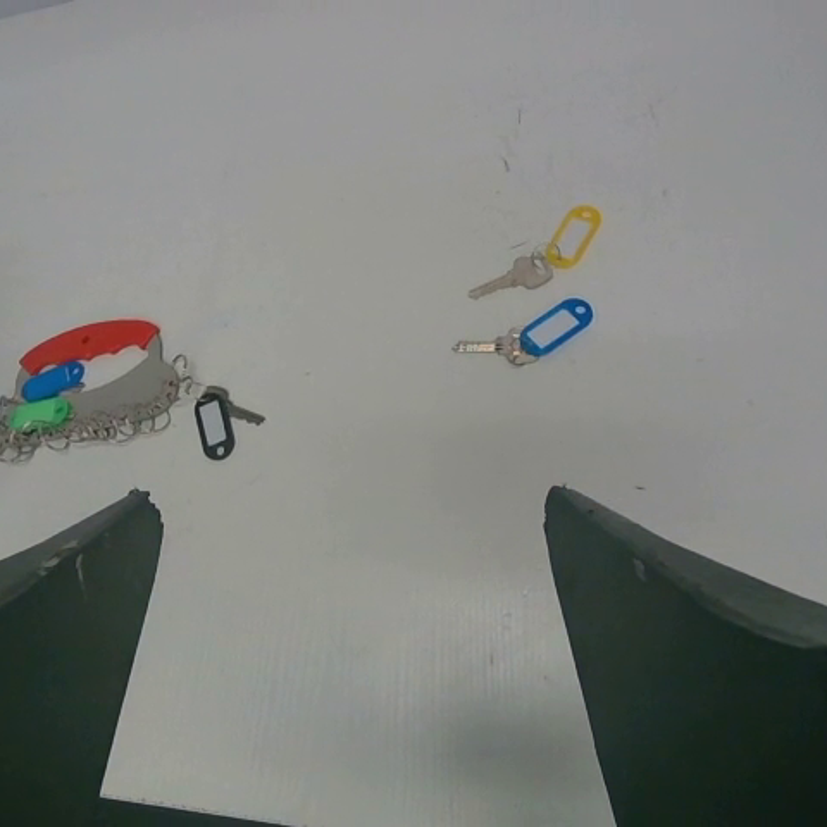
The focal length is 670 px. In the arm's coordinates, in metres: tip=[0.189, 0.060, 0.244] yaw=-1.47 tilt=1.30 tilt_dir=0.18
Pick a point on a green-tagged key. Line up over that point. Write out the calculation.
Green-tagged key: pixel (50, 412)
Going straight down, the gripper lands at: (470, 623)
Error right in the picture ≈ -0.288 m
Error up in the picture ≈ 0.154 m
Picture right, in the arm's axes = (cos(yaw), sin(yaw)) = (cos(-1.47), sin(-1.47)) = (0.101, -0.995)
Picture up, in the arm's axes = (-sin(yaw), cos(yaw)) = (0.995, 0.101)
Move = error right · picture right + error up · picture up = -0.288 · (0.101, -0.995) + 0.154 · (0.995, 0.101) = (0.124, 0.302) m
New position = tip + move = (0.189, 0.060) + (0.124, 0.302) = (0.313, 0.362) m
Length of the move = √(0.124² + 0.302²) = 0.326 m
Lined up before moving (within 0.02 m)? 0.326 ≥ 0.02, so no
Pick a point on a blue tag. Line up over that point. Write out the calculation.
Blue tag: pixel (567, 317)
Going straight down, the gripper lands at: (470, 623)
Error right in the picture ≈ 0.070 m
Error up in the picture ≈ 0.174 m
Picture right, in the arm's axes = (cos(yaw), sin(yaw)) = (cos(-1.47), sin(-1.47)) = (0.101, -0.995)
Picture up, in the arm's axes = (-sin(yaw), cos(yaw)) = (0.995, 0.101)
Move = error right · picture right + error up · picture up = 0.070 · (0.101, -0.995) + 0.174 · (0.995, 0.101) = (0.180, -0.052) m
New position = tip + move = (0.189, 0.060) + (0.180, -0.052) = (0.369, 0.008) m
Length of the move = √(0.180² + (-0.052)²) = 0.187 m
Lined up before moving (within 0.02 m)? 0.187 ≥ 0.02, so no
